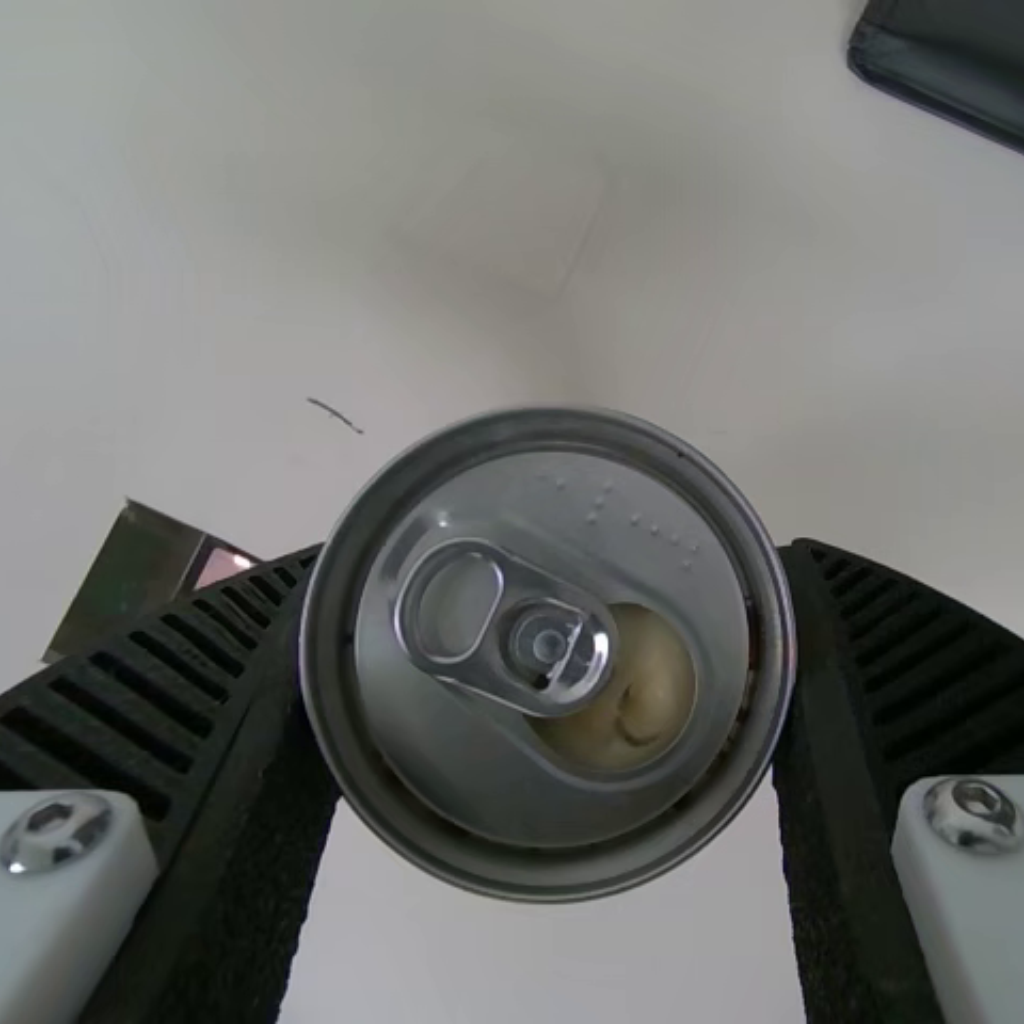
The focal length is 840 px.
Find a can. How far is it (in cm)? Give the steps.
Position in the image: (547, 649)
Edge pixels: (548, 408), (548, 901)
Apparent size = 901 - 408 = 493 px
True size ≈ 5.5 cm
Distance = focal length · true size / apparent size = 840 · 5.5 / 493 = 9.4 cm
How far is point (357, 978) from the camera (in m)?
0.27
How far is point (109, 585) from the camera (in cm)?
28.3
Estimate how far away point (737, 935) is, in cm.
27.8
